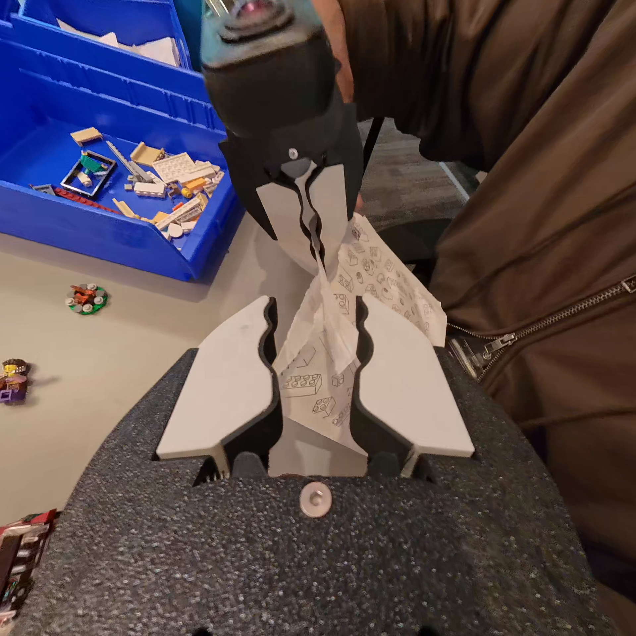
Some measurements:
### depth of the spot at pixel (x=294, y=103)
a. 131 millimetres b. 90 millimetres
b

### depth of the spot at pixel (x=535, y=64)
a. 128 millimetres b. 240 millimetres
b

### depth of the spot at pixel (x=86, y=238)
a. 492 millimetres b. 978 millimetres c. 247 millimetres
c

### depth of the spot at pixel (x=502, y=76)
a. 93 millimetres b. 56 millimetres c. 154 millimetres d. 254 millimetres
d

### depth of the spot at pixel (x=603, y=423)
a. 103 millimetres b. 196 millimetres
b

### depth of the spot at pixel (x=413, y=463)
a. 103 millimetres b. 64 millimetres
b

